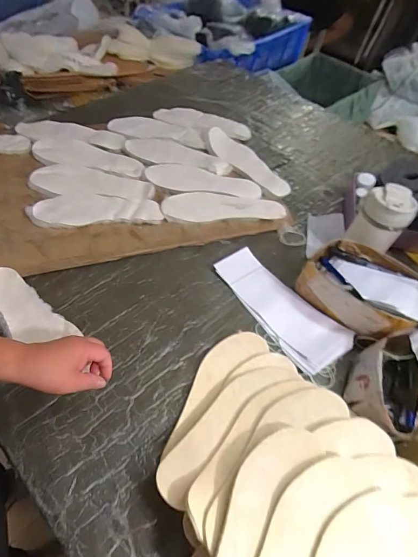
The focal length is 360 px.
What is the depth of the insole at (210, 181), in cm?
85.2
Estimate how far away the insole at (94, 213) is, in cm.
76.1
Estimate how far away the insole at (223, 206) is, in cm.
80.4
